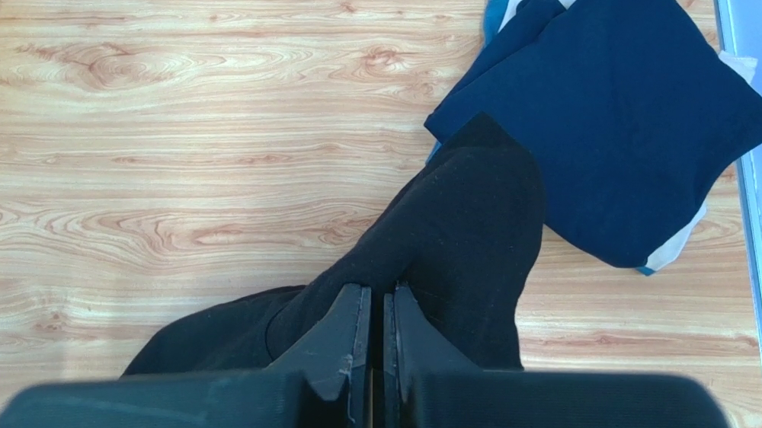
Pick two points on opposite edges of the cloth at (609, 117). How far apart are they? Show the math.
Real size ≈ 22.8 cm
Edges: (510, 20), (700, 206)
Size in the image = √((700 − 510)² + (206 − 20)²) = 266 px
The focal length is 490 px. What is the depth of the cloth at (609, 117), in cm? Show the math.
Depth = focal length × real size / size in the image = 490 × 22.8 / 266 = 42.0 cm
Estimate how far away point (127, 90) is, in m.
0.528
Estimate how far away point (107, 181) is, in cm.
51.1
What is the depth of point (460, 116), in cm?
43.0
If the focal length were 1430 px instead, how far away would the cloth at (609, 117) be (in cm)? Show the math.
Depth = focal length × real size / size in the image = 1430 × 22.8 / 266 = 122.6 cm
